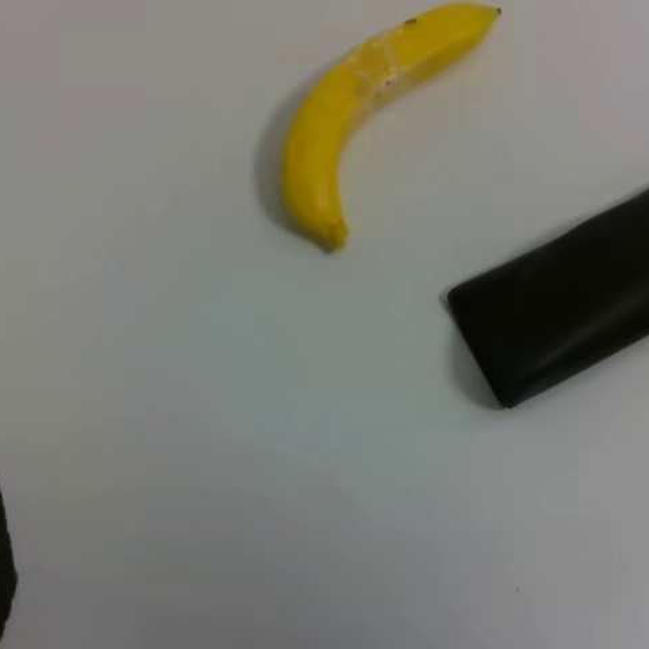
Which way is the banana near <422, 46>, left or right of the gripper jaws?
right
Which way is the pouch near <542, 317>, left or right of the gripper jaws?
right
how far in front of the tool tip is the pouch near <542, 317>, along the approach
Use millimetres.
271 mm
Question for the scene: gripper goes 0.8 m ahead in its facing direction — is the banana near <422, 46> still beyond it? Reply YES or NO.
NO
